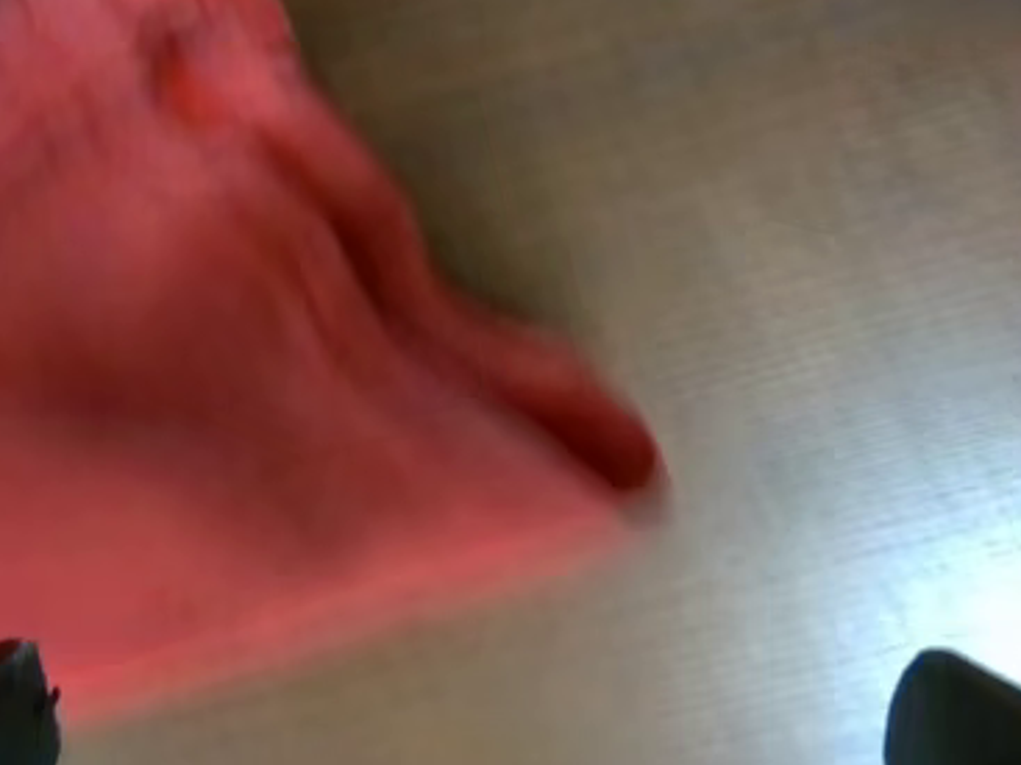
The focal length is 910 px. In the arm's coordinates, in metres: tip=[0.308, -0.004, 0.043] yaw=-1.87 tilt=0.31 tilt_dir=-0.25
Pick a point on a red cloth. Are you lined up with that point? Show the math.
Red cloth: pixel (54, 382)
Spot straight below the gripper: (476, 535)
Gap right in the image: about -0.068 m
Gap up in the image: about 0.025 m
Image right, in the arm's axes = (cos(yaw), sin(yaw)) = (cos(-1.87), sin(-1.87)) = (-0.295, -0.956)
Image up, in the arm's axes = (-sin(yaw), cos(yaw)) = (0.956, -0.295)
Move = gap right * image right + gap up * image up = -0.068 * (-0.295, -0.956) + 0.025 * (0.956, -0.295) = (0.044, 0.058) m
New position = tip + move = (0.308, -0.004) + (0.044, 0.058) = (0.352, 0.054) m
Length of the move = sqrt(0.044^2 + 0.058^2) = 0.073 m
Lined up (within 0.02 m)? 0.073 >= 0.02, so no
